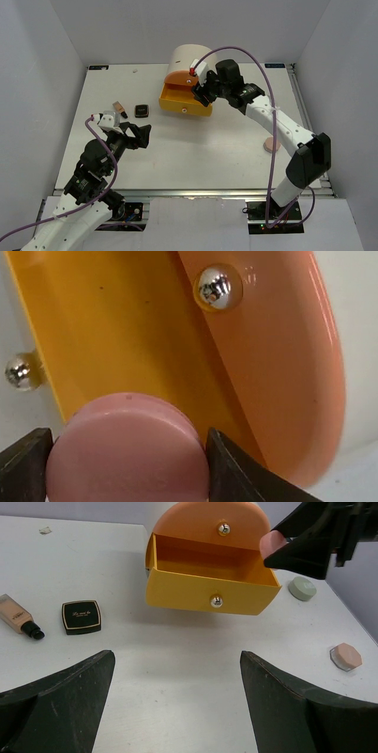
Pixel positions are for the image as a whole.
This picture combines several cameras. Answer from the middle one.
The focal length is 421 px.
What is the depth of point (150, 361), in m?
0.293
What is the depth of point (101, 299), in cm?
29.0
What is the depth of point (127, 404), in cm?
13.1
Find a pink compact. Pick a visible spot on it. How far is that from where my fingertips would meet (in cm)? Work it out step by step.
Where the fingertips would meet: pixel (129, 439), depth ~ 14.9 cm
Pink compact: pixel (127, 470), depth ~ 13.3 cm
Forward = object depth - fingertip depth = 13.3 - 14.9 = -1.6 cm
Right of the fingertips ~ 0.0 cm
Down from the fingertips ~ 0.8 cm
Distance = sqrt(forward**2 + right**2 + down**2) = sqrt((-1.6)**2 + 0.0**2 + 0.8**2) = 1.8 cm
